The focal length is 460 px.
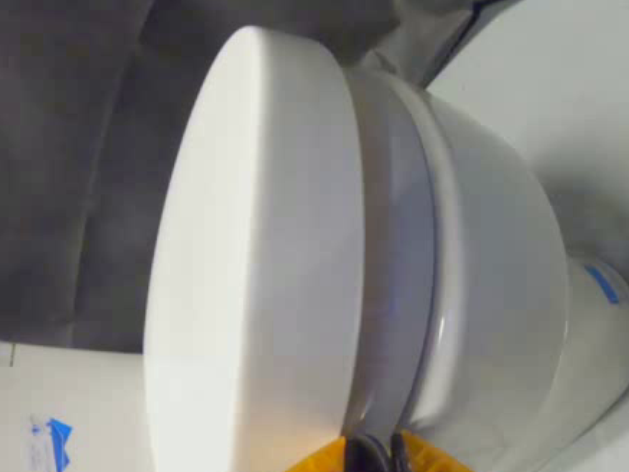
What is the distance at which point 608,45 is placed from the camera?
0.504 meters

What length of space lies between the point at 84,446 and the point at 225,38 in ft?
2.633

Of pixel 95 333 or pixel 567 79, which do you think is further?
pixel 95 333

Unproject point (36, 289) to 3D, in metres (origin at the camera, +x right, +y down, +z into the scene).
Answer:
(-0.675, 0.135, 0.961)

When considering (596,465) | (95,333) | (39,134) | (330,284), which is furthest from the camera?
(95,333)

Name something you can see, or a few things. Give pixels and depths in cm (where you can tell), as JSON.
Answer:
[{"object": "toilet lid", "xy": [251, 288]}, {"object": "tank", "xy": [20, 461], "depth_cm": 36.0}, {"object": "bowl", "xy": [487, 281]}]

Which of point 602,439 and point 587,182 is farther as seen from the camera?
point 587,182

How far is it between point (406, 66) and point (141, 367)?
82.8 centimetres

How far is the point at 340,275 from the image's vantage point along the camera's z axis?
0.127 metres

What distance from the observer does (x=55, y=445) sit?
40.2 cm

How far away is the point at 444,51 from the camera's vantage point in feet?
2.871

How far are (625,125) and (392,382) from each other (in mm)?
532

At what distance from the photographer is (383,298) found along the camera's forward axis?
0.438 feet

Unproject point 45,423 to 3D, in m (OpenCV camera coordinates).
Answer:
(-0.318, 0.235, 0.420)

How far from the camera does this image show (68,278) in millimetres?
985

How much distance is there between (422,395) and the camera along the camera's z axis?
133 mm

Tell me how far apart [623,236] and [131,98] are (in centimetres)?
86.1

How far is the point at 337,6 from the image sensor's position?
2.664 feet
